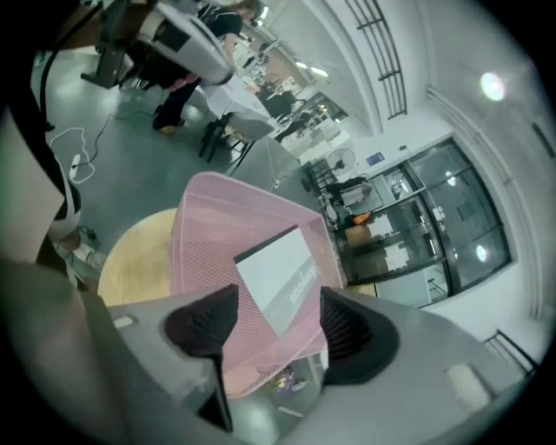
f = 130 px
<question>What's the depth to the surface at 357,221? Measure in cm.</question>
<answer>Roughly 285.8 cm.</answer>
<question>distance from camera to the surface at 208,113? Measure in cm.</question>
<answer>Roughly 162.3 cm.</answer>
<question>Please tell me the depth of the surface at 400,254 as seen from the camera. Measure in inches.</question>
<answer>Roughly 92.2 in.</answer>
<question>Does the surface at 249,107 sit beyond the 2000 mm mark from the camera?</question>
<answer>No.</answer>
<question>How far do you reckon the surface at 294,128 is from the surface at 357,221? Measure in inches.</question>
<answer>Roughly 137.9 in.</answer>
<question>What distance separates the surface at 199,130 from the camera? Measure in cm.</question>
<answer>Roughly 138.0 cm.</answer>
